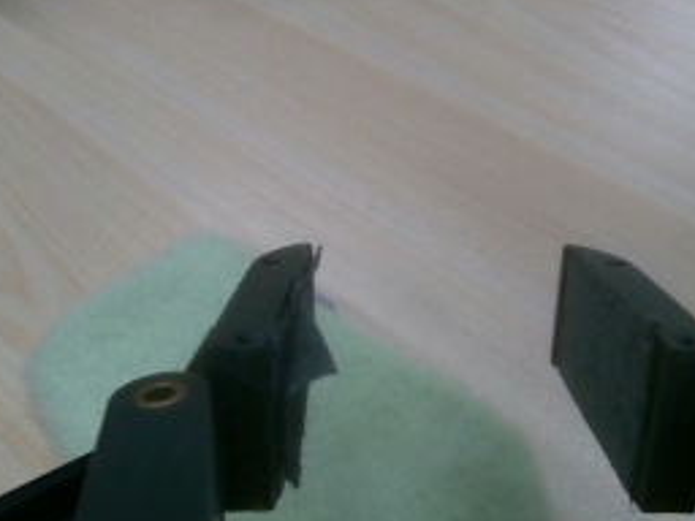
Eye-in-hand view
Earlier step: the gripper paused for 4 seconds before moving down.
Depth order question: does the spot at (12, 183) come after the pale green cloth at (351, 465) going away from the camera? Answer in JSON. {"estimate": true}
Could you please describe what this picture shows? A dark two-fingered gripper is open above a pale wood-grain surface with a flat, pale green piece of fabric on it.
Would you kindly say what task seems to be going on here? Possibly picking up a cloth
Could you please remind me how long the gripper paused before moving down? The gripper paused for 4 seconds.
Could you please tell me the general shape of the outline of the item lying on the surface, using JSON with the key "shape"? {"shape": "rounded"}
What's the z-distance of the spot at (644, 492) from the camera (inches)? Round it. Answer in JSON. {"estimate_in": 3}
